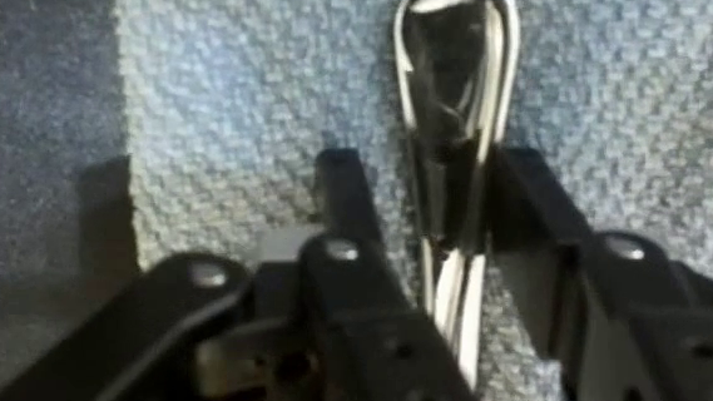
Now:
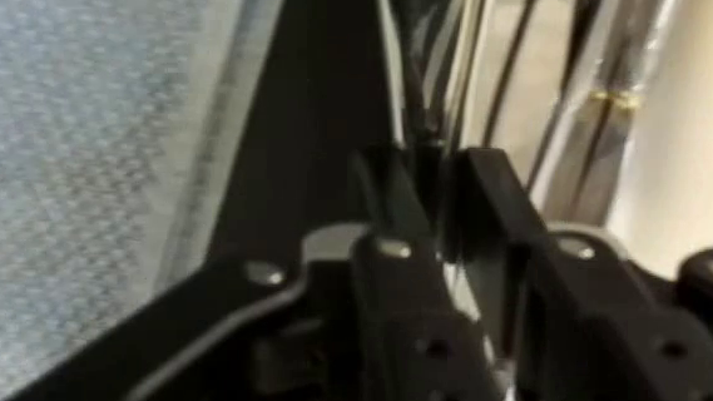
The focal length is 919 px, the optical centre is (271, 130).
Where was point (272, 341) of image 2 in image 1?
on the gripper
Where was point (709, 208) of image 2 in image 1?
out of view
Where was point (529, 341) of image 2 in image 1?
on the gripper
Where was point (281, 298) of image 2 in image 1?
on the gripper
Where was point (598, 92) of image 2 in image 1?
out of view
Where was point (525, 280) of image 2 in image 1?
on the gripper
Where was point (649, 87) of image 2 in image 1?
out of view
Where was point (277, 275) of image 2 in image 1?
on the gripper
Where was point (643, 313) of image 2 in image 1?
on the gripper
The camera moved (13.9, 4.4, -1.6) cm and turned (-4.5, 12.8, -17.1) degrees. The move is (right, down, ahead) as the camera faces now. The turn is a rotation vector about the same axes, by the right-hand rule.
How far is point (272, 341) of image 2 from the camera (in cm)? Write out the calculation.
Match in image 1: it moves with the camera, so can't triangulate
Depth by eye ≈ 11.6 cm
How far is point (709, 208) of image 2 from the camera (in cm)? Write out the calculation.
Match in image 1: out of view, so can't triangulate
Depth by eye ≈ 25.5 cm
